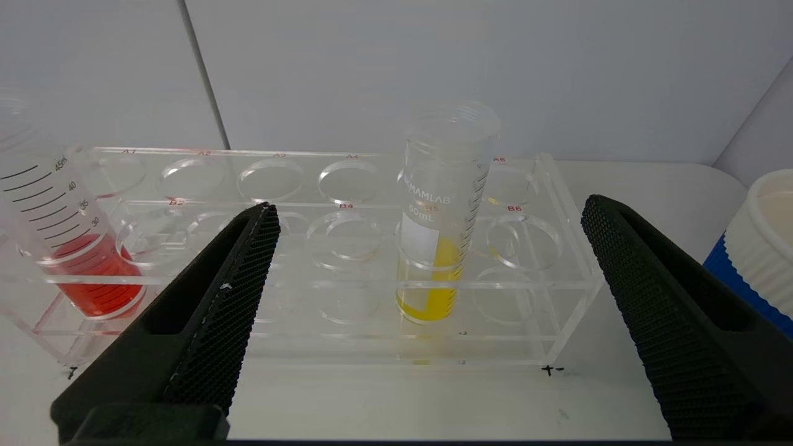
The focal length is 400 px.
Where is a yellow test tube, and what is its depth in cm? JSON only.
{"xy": [441, 217], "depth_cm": 13.8}
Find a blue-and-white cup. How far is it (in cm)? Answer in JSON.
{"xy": [759, 248], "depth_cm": 14.7}
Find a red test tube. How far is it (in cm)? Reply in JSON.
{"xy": [74, 248], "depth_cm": 15.3}
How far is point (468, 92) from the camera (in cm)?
28.8
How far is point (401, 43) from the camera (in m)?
0.262
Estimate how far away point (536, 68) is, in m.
0.276
